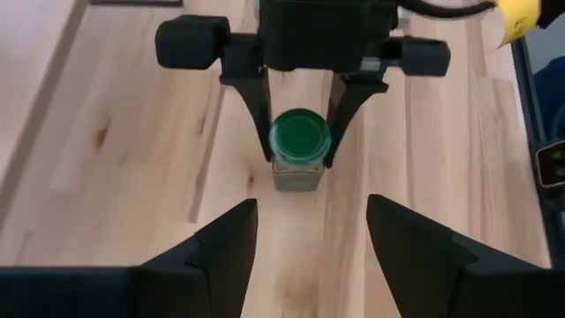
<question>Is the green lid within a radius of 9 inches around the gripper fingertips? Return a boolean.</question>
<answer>true</answer>
